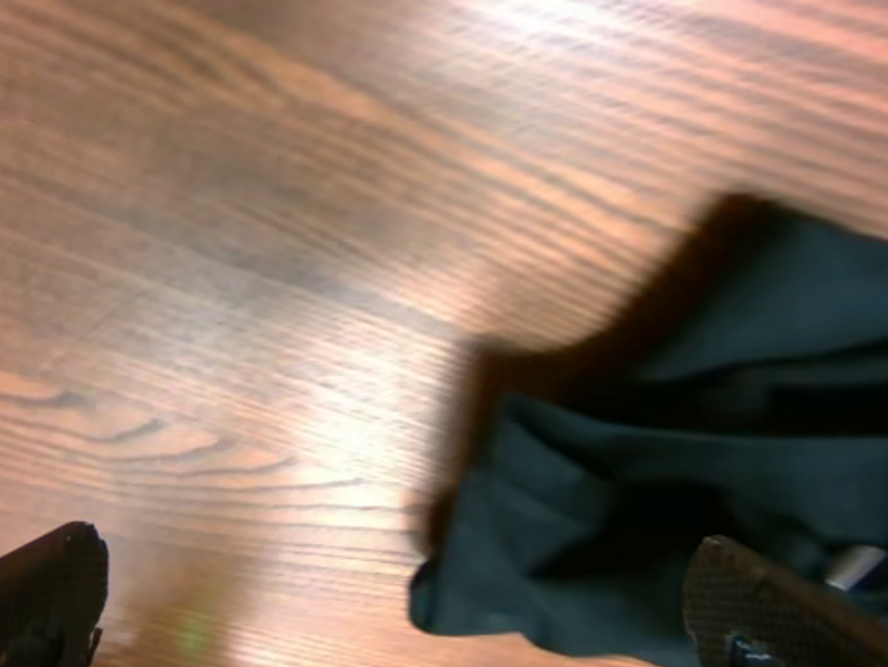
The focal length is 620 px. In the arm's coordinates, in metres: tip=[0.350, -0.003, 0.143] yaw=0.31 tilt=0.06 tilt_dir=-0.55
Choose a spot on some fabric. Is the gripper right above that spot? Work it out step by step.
Fabric: pixel (796, 435)
Where the gripper would land: (386, 235)
Gap right in the image ~ 0.165 m
Gap up in the image ~ -0.074 m
Image right, in the arm's axes = (cos(yaw), sin(yaw)) = (cos(0.31), sin(0.31)) = (0.952, 0.305)
Image up, in the arm's axes = (-sin(yaw), cos(yaw)) = (-0.305, 0.952)
Move = gap right * image right + gap up * image up = 0.165 * (0.952, 0.305) + (-0.074) * (-0.305, 0.952) = (0.180, -0.020) m
New position = tip + move = (0.350, -0.003) + (0.180, -0.020) = (0.530, -0.023) m
Length of the move = sqrt(0.180**2 + (-0.020)**2) = 0.181 m
Lined up (within 0.02 m)? 0.181 >= 0.02, so no
